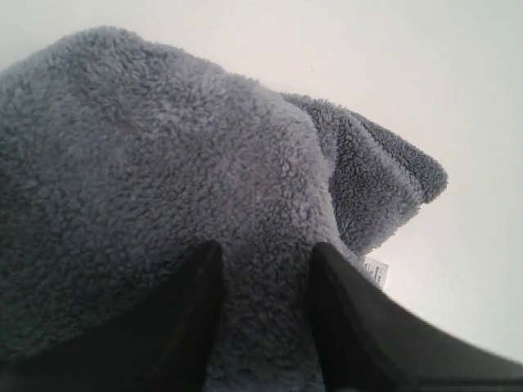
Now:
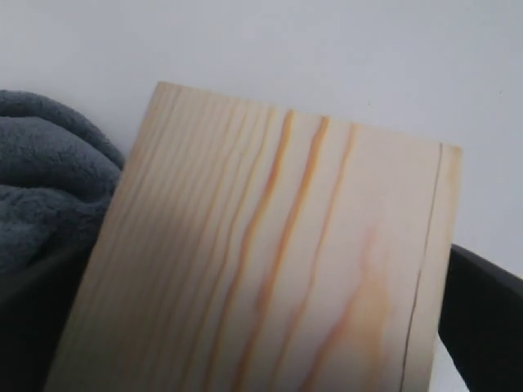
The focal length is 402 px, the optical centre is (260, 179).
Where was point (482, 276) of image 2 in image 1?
on the gripper
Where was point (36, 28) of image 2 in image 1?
out of view
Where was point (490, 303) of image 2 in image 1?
on the gripper
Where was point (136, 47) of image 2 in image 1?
out of view
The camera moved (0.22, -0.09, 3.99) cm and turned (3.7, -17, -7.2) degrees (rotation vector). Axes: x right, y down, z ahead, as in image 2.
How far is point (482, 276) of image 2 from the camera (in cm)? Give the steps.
Match in image 1: it moves with the camera, so can't triangulate
Estimated depth ≈ 9.5 cm
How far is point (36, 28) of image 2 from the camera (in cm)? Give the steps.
Match in image 1: out of view, so can't triangulate
Estimated depth ≈ 22.3 cm
